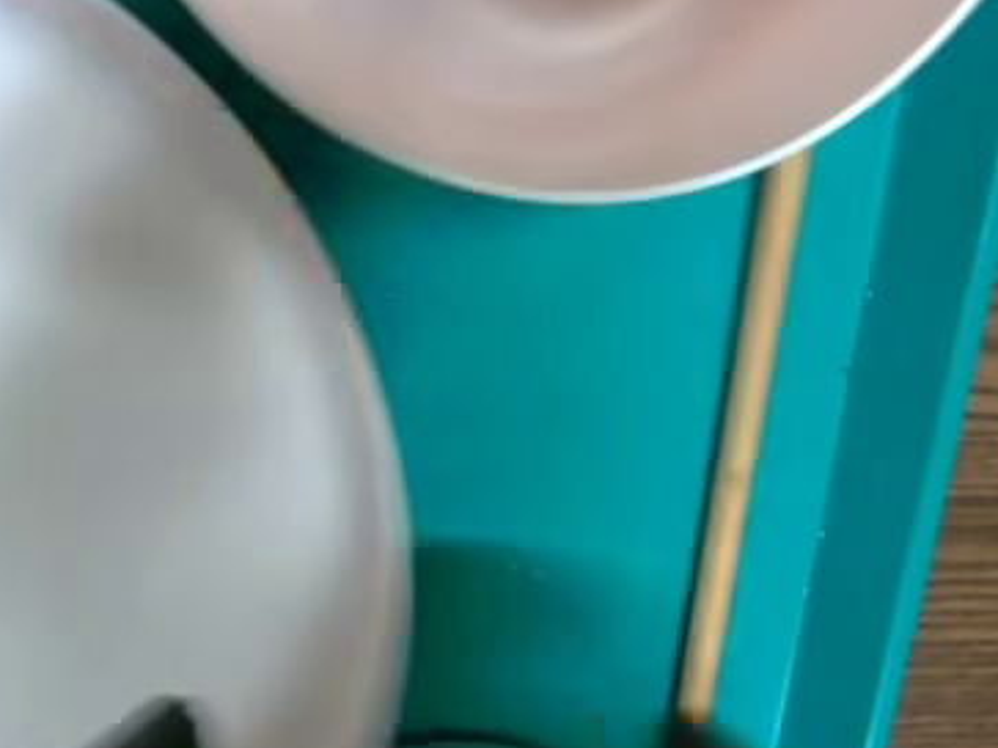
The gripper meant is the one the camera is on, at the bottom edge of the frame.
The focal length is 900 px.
The distance from the fingertips to the pale pink plate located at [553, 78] is 10.8 cm.
The wooden stick is positioned to the gripper's right.
The wooden stick lies at roughly 18.5 cm from the camera.
